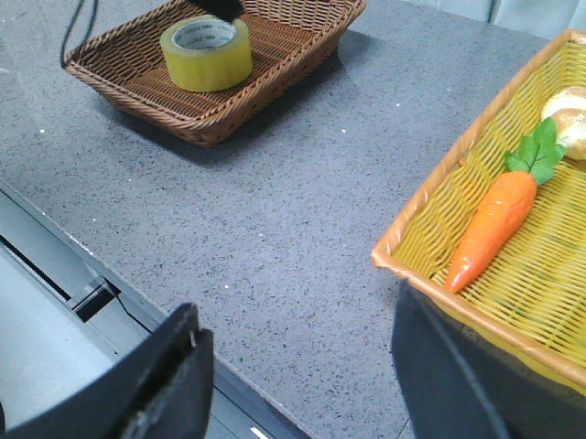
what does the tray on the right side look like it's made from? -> woven wicker or a similar weave
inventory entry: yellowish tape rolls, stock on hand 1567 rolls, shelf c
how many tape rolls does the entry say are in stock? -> 1567 rolls
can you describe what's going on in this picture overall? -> a speckled grey surface holds two woven trays, a brown one at the top left with a roll of yellowish tape in it and a yellow one on the right with a toy-looking carrot and a pale, roundish item. dark, blurry gripper fingers poke in from the bottom of the view. part of another dark object is visible near the top left.
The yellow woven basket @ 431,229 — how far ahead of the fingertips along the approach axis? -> Roughly 9.6 inches.
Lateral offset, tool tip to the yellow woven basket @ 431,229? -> 4.4 inches right.
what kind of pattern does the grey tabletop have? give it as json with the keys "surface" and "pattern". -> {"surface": "grey tabletop", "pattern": "speckled"}
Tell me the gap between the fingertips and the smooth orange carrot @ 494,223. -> Roughly 12.3 inches.
